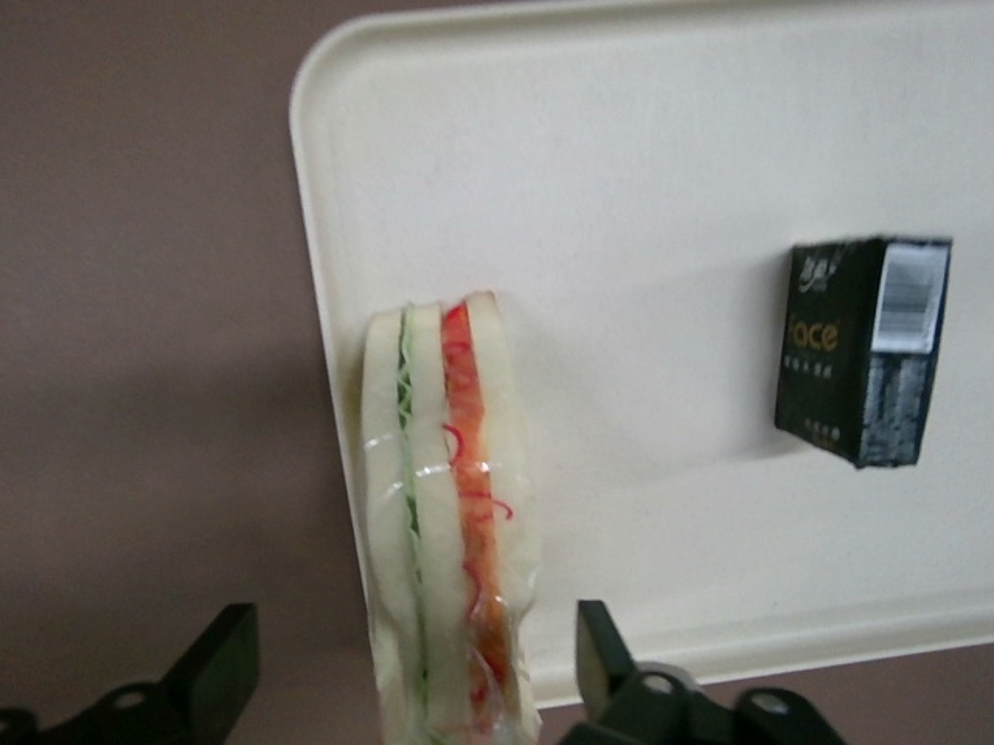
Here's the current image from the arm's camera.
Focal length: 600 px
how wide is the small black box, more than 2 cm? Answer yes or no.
yes
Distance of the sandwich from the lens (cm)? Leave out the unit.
16.8
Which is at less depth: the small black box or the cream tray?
small black box
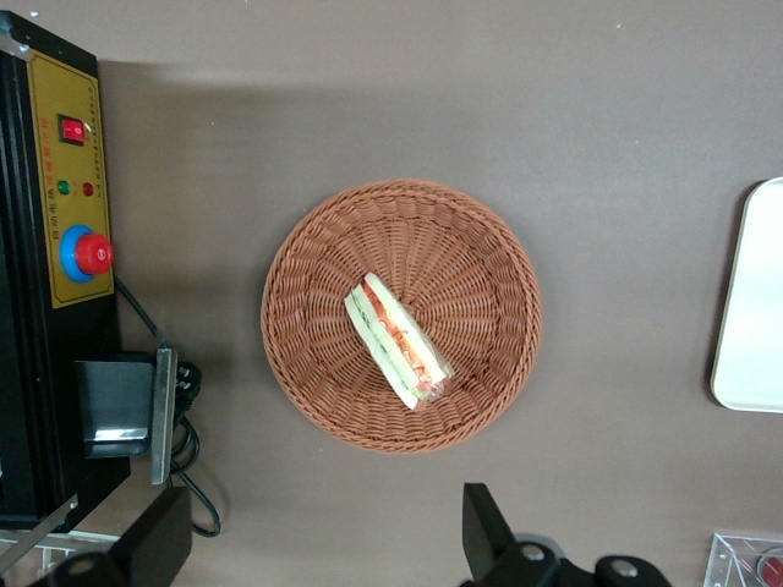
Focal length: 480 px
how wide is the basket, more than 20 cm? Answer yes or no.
yes
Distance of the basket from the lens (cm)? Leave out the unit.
54.9
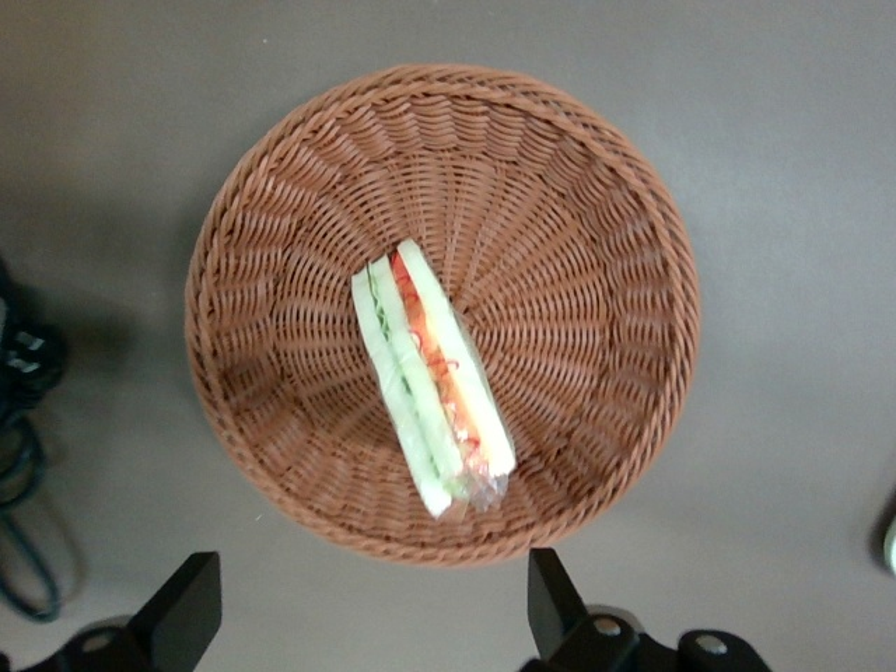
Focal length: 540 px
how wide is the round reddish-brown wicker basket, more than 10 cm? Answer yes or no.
yes
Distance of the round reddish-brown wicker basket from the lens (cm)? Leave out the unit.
32.8
